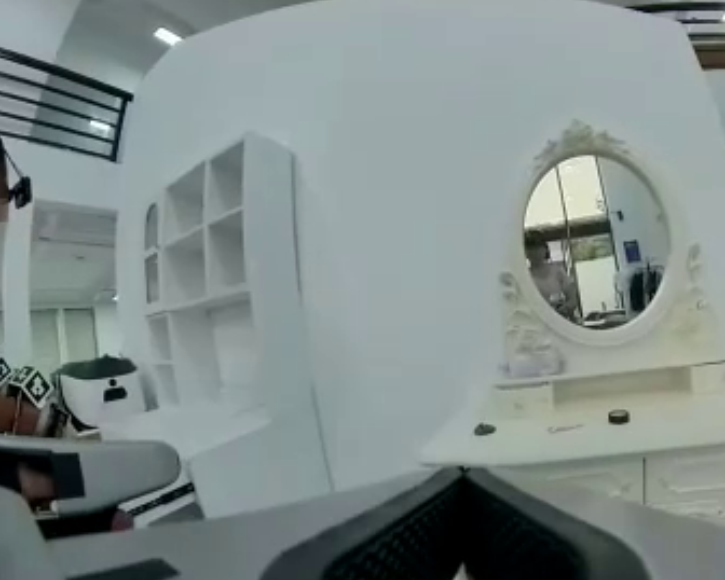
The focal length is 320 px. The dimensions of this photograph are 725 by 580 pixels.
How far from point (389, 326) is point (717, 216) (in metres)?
1.171

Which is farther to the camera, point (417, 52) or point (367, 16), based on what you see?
point (367, 16)

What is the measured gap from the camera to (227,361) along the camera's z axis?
5.755 ft

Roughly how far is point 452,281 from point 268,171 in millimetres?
895

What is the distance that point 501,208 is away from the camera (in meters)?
0.974

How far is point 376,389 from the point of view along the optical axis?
123.4 cm

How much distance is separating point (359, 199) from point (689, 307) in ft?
3.967

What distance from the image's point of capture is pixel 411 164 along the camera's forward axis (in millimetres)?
1163

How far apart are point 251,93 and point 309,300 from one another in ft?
4.001

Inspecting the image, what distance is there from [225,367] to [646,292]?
1.925m

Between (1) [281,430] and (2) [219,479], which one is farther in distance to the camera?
(1) [281,430]

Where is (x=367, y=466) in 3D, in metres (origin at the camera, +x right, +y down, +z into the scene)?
(-0.008, 0.718, 1.259)

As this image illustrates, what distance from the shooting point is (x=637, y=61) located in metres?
0.714

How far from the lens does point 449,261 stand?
107.5 centimetres

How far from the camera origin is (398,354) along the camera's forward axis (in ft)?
3.883

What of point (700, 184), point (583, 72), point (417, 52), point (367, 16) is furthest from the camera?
point (367, 16)

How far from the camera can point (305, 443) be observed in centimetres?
131.0

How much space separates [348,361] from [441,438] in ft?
2.043

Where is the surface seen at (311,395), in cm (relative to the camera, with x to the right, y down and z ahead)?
(-22.7, 44.3, 139.8)

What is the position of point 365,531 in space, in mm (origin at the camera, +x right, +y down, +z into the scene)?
(-3, 57, 68)

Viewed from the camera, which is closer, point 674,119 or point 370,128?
point 674,119

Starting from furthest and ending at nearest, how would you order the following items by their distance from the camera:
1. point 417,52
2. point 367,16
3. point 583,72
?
point 367,16
point 417,52
point 583,72

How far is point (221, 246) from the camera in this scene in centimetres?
145.9
